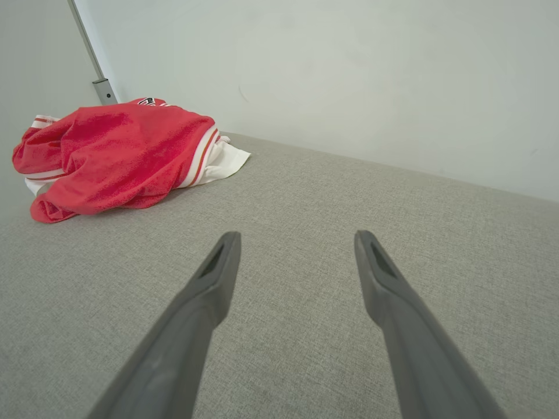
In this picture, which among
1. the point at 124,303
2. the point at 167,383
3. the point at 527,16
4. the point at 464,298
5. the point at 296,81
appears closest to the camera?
the point at 167,383

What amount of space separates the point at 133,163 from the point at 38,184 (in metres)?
0.151

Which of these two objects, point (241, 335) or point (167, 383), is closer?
point (167, 383)

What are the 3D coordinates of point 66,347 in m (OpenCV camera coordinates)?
(-0.152, 0.099, 0.212)

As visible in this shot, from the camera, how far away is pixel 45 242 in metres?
0.307

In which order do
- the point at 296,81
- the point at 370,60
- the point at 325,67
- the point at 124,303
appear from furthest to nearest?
the point at 296,81 > the point at 325,67 > the point at 370,60 > the point at 124,303

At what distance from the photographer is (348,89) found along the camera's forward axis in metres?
0.493

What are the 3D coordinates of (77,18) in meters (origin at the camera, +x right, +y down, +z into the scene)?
(-0.531, -0.500, 0.764)

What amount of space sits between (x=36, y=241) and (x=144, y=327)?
0.636ft

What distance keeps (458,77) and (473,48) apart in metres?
0.041

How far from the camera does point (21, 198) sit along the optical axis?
78.0 centimetres

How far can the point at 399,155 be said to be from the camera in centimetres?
50.3

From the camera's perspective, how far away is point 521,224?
0.806 ft

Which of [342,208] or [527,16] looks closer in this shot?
[342,208]

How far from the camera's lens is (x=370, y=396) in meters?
0.154

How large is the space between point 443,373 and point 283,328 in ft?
0.482

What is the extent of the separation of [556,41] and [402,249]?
346mm

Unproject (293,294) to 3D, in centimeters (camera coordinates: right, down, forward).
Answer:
(1.0, 6.3, 21.0)

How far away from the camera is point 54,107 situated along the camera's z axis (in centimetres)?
78.7

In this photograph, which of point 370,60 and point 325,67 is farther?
point 325,67

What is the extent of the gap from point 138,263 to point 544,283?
32.4 cm

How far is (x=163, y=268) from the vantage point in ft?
0.816

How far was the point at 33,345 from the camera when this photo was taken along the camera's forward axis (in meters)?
0.218
